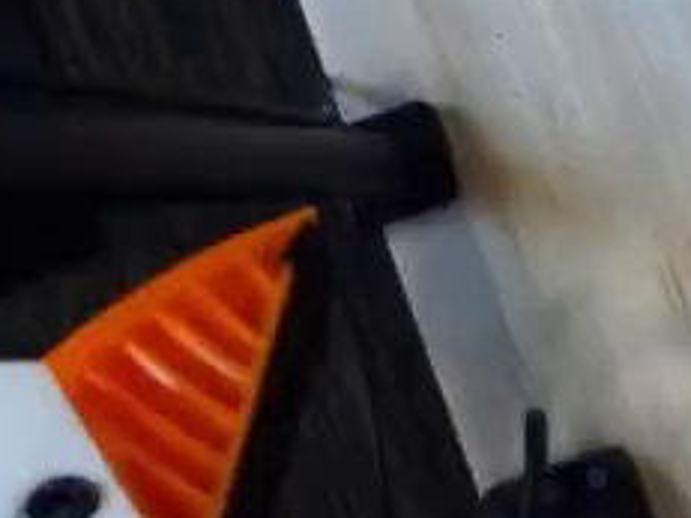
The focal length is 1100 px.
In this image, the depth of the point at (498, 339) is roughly 470 mm.
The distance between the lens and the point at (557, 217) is 457 mm.
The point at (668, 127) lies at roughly 437 mm from the camera.
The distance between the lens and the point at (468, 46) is 469 mm.
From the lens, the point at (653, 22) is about 437 mm away.
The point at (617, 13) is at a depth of 443 mm.
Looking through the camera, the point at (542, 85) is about 457 mm away.
